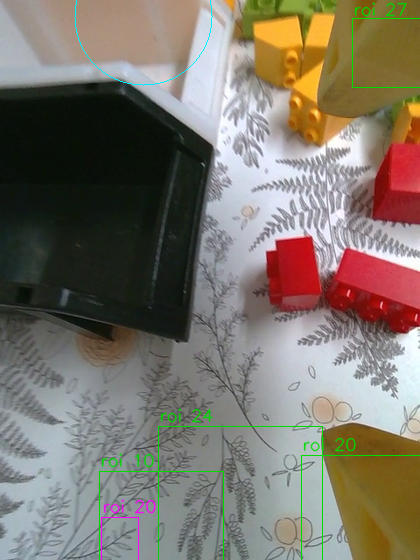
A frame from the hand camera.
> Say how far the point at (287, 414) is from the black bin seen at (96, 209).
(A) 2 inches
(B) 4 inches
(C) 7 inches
(C) 7 inches
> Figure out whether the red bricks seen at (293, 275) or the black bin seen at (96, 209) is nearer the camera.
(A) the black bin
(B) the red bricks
(B) the red bricks
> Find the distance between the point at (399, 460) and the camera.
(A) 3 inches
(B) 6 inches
(A) 3 inches
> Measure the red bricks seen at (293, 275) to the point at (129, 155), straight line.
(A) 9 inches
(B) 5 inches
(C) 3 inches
(B) 5 inches
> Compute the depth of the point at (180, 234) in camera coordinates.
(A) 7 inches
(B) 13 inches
(A) 7 inches
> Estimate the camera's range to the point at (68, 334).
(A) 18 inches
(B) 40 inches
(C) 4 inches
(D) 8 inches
(D) 8 inches
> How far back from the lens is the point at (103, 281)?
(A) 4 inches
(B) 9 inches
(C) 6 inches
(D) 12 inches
(B) 9 inches
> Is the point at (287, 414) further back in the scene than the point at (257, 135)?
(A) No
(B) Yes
(A) No
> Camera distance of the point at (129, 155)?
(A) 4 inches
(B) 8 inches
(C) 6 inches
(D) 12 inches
(B) 8 inches
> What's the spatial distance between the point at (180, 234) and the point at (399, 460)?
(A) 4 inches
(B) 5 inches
(B) 5 inches
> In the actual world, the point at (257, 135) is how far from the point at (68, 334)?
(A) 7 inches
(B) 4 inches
(A) 7 inches
